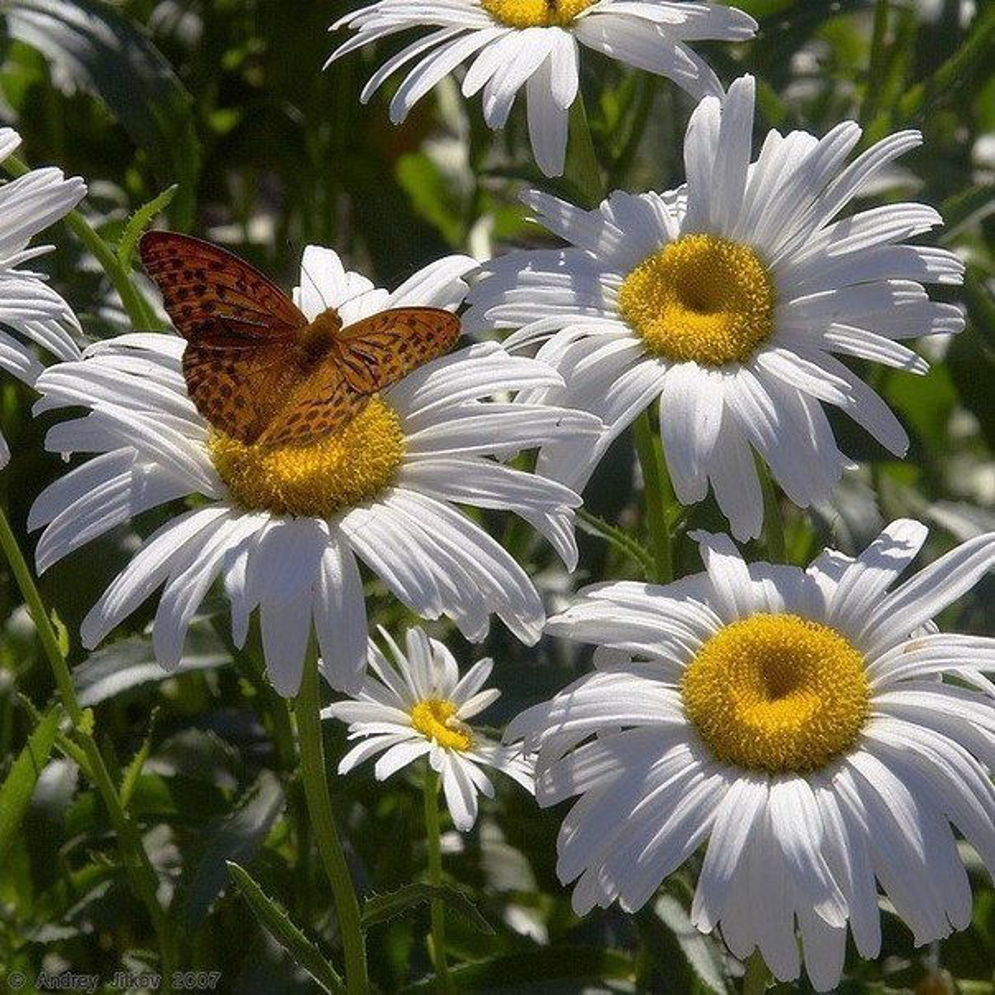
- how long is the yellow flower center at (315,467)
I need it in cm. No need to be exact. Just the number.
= 3
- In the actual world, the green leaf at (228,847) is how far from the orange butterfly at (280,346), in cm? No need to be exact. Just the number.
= 12
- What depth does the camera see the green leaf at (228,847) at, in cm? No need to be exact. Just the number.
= 59
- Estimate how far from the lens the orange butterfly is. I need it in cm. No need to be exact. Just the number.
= 53
